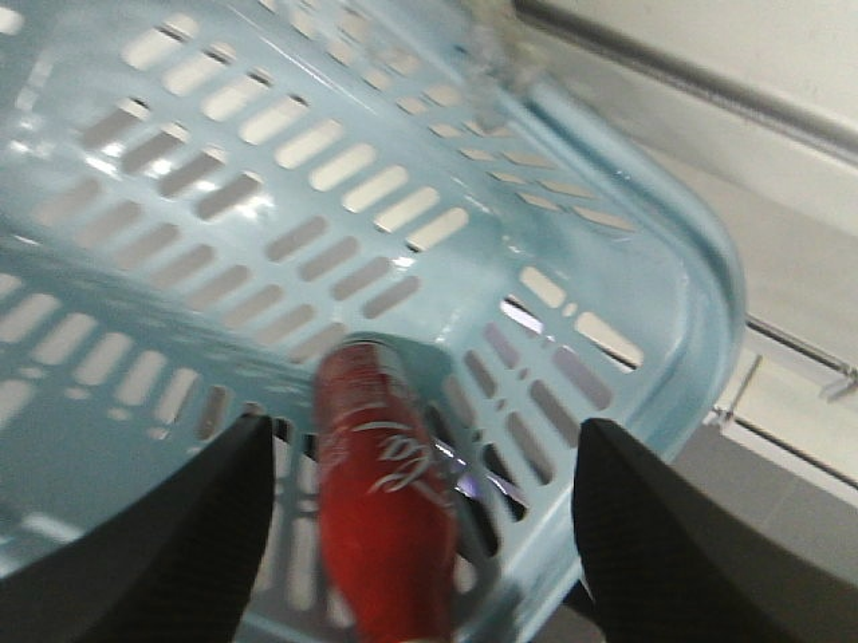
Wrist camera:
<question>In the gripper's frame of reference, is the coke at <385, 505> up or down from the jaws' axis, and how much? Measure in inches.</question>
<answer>down: 2.9 inches</answer>
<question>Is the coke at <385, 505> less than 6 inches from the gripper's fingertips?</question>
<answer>yes</answer>
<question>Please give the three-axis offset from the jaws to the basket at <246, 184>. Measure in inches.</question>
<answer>left: 3.5 inches, then up: 0.2 inches, then forward: 9.2 inches</answer>
